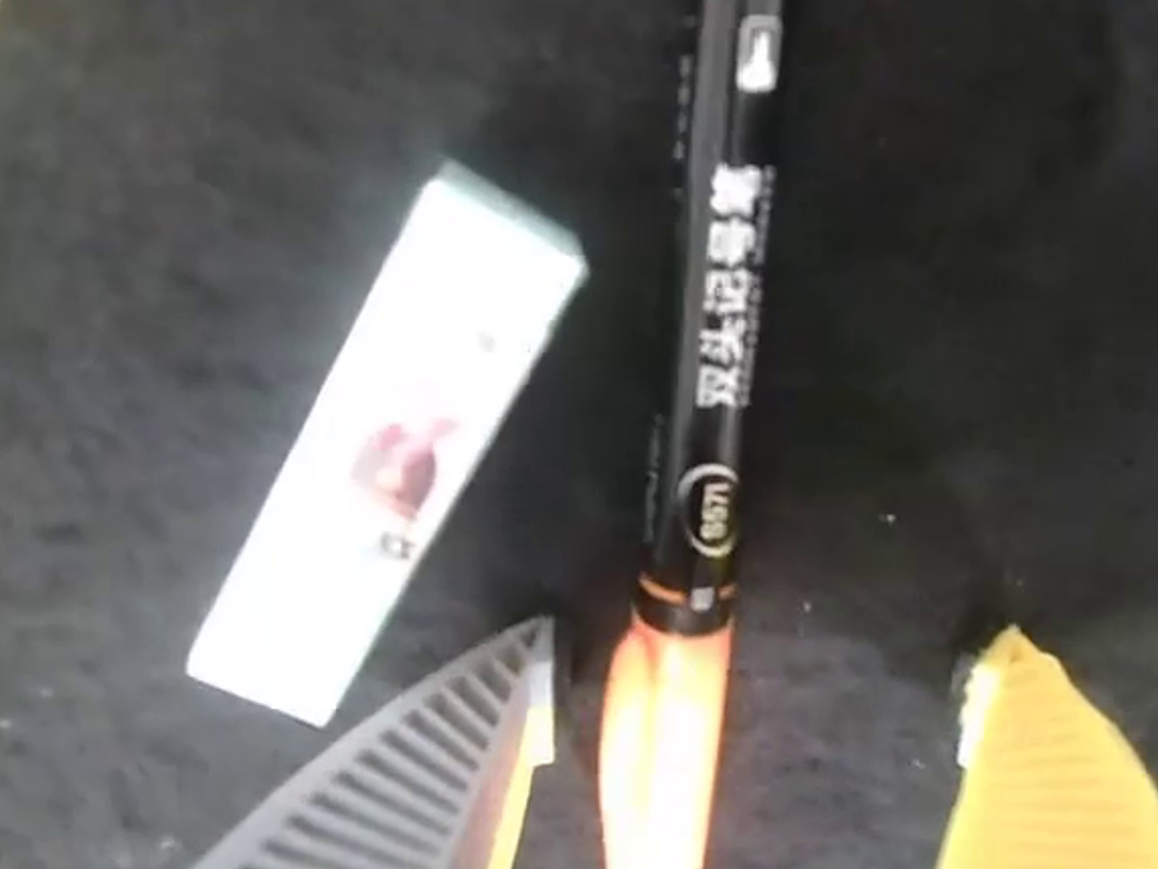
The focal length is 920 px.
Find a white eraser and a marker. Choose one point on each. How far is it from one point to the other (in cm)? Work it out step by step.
White eraser: pixel (476, 282), depth ≈ 11.1 cm
Marker: pixel (665, 693), depth ≈ 13.0 cm
Difference in the image plane ≈ 6.0 cm
Depth difference = 13.0 - 11.1 = 1.9 cm
Straight-line distance = √(difference in the image plane² + depth difference²) = √(6.0² + 1.9²) = 6.3 cm
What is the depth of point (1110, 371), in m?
0.123
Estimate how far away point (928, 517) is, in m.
0.131
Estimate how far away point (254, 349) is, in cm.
11.9
